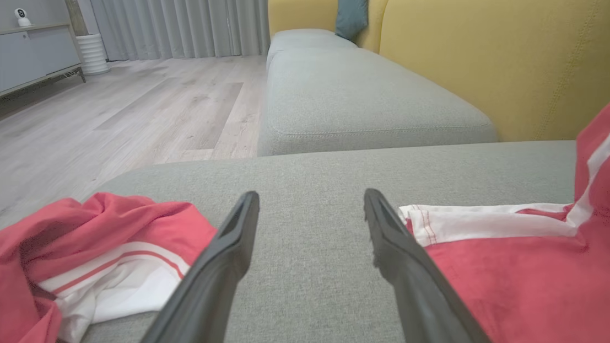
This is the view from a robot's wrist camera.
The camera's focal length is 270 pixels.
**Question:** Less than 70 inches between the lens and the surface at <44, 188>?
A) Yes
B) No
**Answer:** A

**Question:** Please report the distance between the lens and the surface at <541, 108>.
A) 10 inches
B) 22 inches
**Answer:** B

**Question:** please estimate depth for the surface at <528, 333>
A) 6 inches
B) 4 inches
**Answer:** A

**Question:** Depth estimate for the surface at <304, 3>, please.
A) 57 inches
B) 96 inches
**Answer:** B

